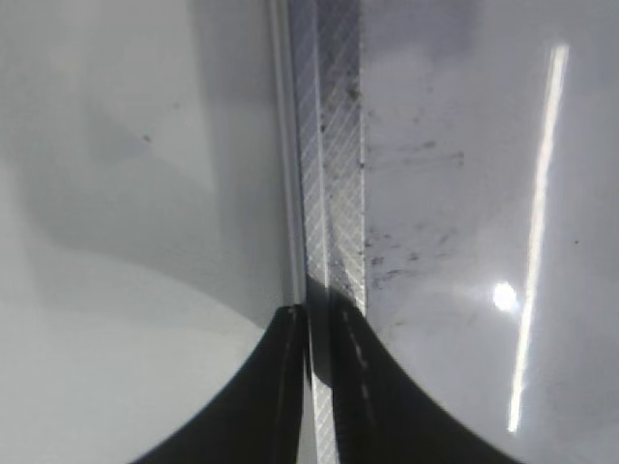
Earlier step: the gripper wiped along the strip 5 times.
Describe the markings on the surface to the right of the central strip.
It has scattered dark smudges and specks.
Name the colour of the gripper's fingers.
Black
Taking the point at (547, 30) as the reference, how far behind it is the point at (600, 421) in depth?
Around 6 cm
Camera-wise, the point at (606, 396) or the point at (318, 375), which is closer?
The point at (318, 375)
depth from camera for the silver frame strip at (334, 174)
Around 11 cm
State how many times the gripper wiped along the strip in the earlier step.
The gripper wiped along the strip 5 times.
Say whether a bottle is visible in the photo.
No, there isn't one.
